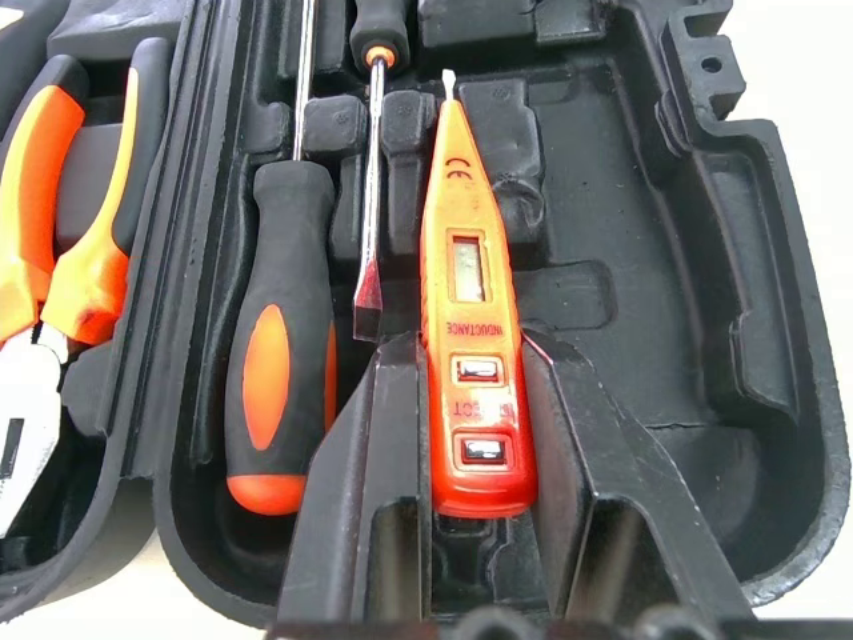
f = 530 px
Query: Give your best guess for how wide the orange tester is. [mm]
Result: ~17 mm.
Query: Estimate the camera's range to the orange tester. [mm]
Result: ~79 mm.
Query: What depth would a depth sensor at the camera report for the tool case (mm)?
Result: ~122 mm.
